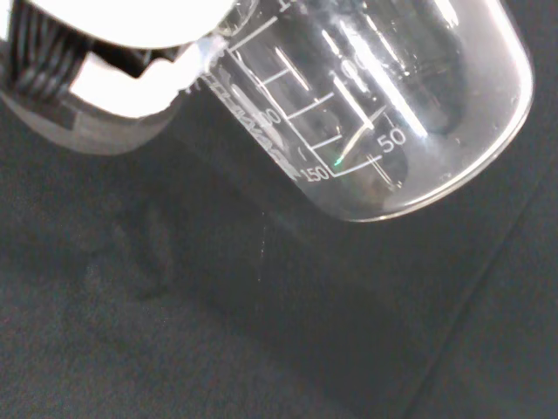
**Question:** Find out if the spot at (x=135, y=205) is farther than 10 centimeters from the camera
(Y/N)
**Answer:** Y

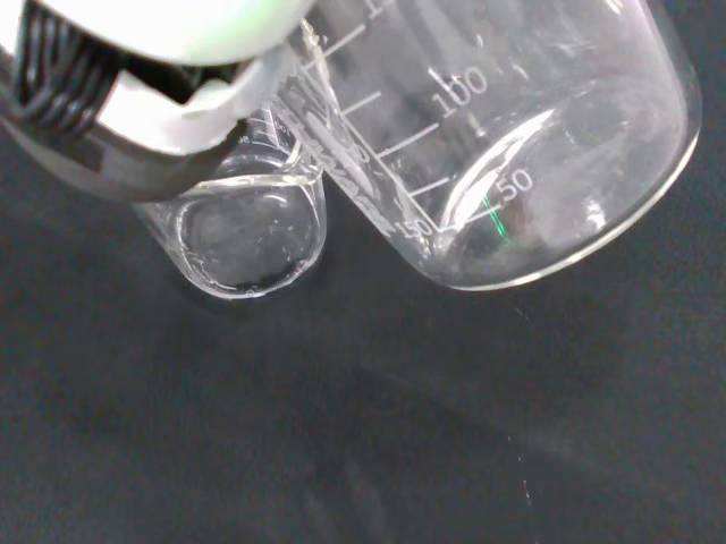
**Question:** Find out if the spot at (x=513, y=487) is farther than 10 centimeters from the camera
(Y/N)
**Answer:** Y

